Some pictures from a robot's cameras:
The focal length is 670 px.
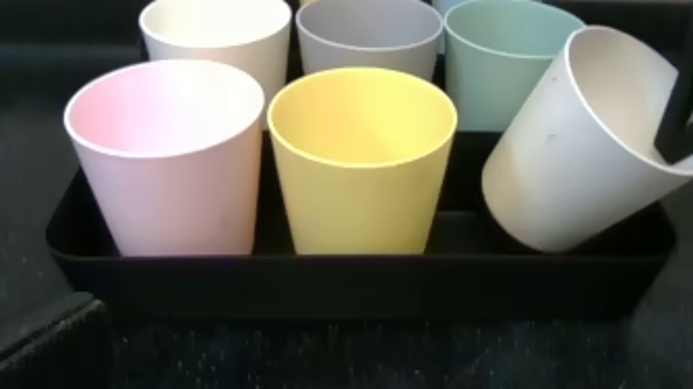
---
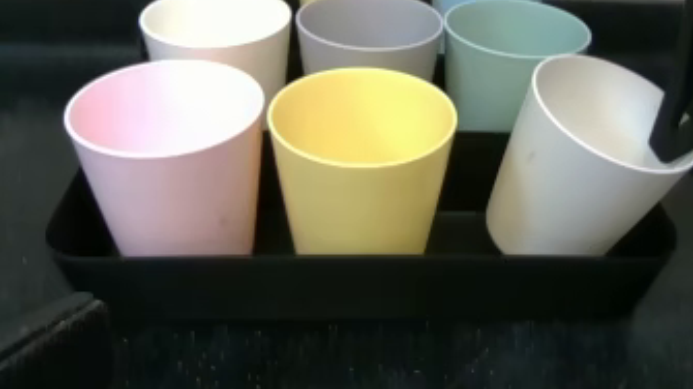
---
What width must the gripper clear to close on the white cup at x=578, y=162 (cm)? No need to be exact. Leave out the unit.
6
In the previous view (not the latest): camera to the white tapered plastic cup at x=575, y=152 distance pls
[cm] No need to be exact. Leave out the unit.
25
